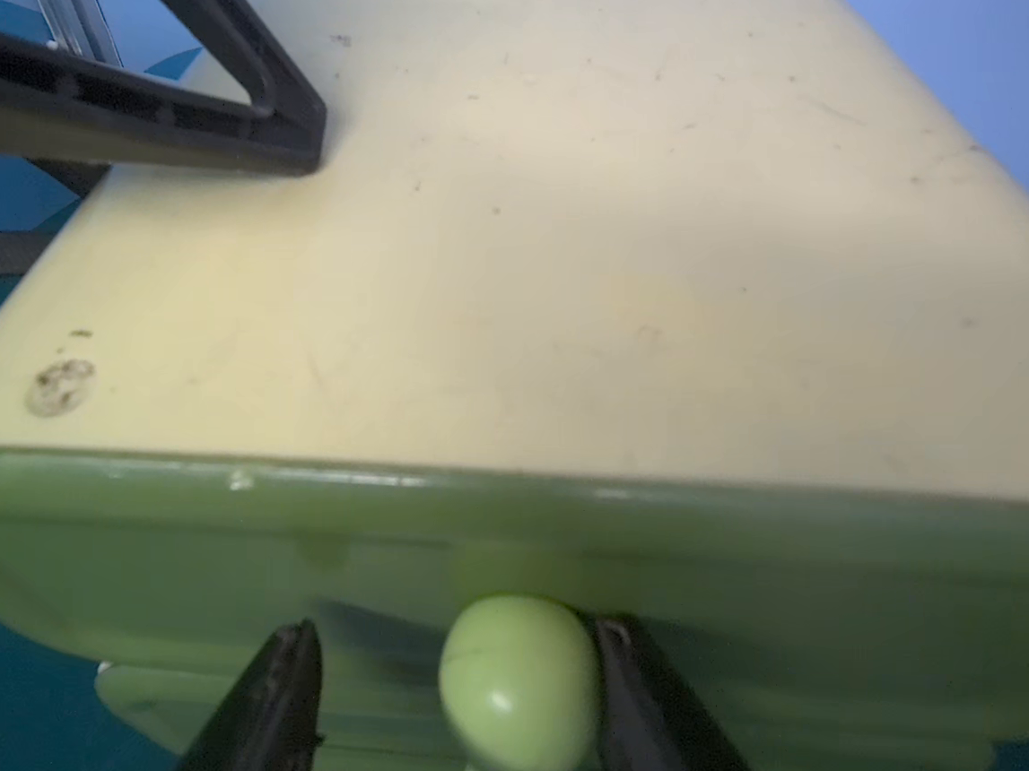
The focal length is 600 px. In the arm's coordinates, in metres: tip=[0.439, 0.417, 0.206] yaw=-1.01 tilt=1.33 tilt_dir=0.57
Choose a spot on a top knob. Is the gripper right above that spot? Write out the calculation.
Top knob: pixel (518, 685)
Spot straight below the gripper: (434, 683)
Gap right in the picture ≈ 0.012 m
Gap up in the picture ≈ -0.006 m
Picture right, in the arm's axes = (cos(yaw), sin(yaw)) = (cos(-1.01), sin(-1.01)) = (0.532, -0.847)
Picture up, in the arm's axes = (-sin(yaw), cos(yaw)) = (0.847, 0.532)
Move = gap right × picture right + gap up × picture up = 0.012 × (0.532, -0.847) + (-0.006) × (0.847, 0.532) = (0.001, -0.013) m
New position = tip + move = (0.439, 0.417) + (0.001, -0.013) = (0.440, 0.404) m
Distance to move = √(0.001² + (-0.013)²) = 0.013 m
Lined up (within 0.02 m)? 0.013 < 0.02, so yes
